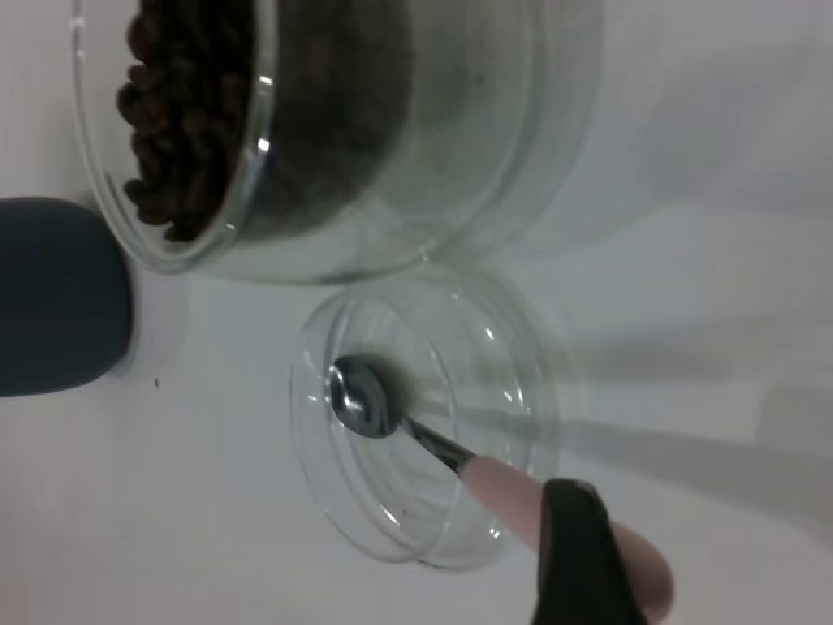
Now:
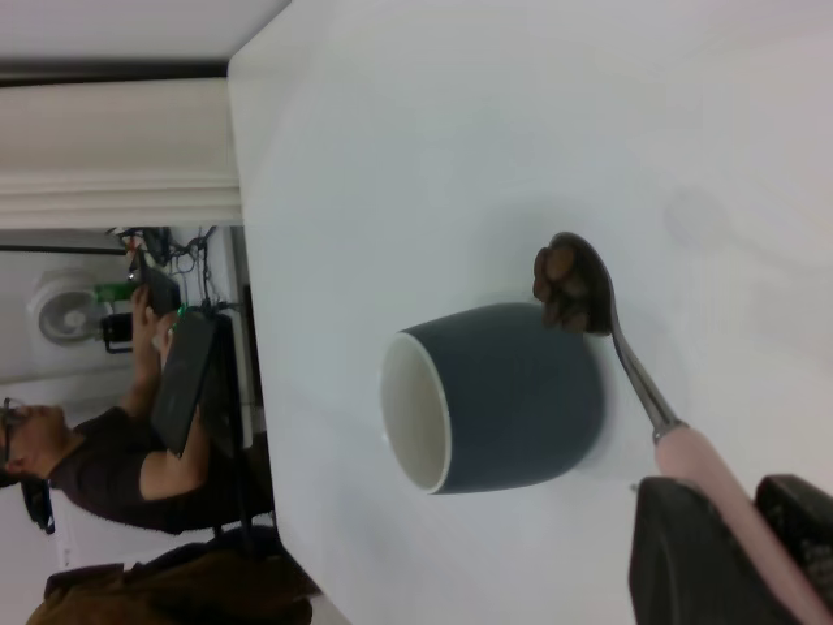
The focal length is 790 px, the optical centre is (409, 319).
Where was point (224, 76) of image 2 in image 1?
out of view
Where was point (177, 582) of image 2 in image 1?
out of view
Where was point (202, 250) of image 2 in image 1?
out of view
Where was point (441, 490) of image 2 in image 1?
out of view
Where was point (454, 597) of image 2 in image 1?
[52, 544]
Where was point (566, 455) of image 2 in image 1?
[88, 352]
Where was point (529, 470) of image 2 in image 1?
[41, 368]
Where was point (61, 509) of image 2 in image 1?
out of view
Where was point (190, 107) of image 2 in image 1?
out of view
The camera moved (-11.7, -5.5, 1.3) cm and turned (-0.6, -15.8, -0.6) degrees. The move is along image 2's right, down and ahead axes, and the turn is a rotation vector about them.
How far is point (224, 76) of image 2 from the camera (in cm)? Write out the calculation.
Same point in image 1: out of view, so can't triangulate
Estimated depth ≈ 92.6 cm
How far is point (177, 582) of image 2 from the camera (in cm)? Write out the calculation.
Same point in image 1: out of view, so can't triangulate
Estimated depth ≈ 189.4 cm
